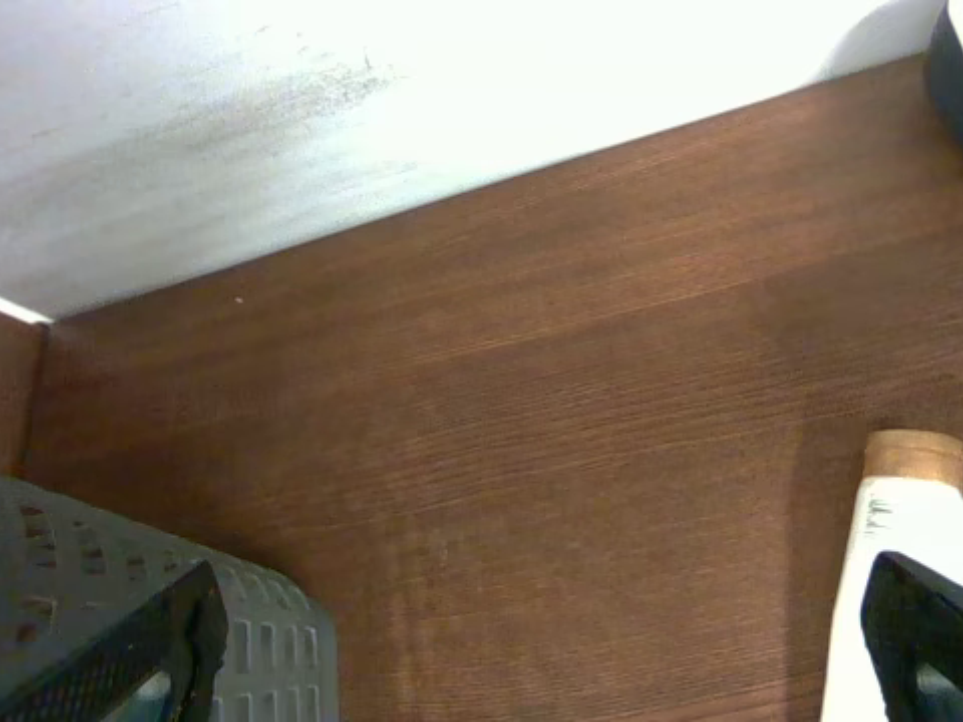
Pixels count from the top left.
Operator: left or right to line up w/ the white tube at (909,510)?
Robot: right
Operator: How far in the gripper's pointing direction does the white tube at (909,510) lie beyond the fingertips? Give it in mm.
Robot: 195 millimetres
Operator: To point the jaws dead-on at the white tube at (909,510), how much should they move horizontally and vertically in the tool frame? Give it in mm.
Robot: 186 millimetres right, 142 millimetres down
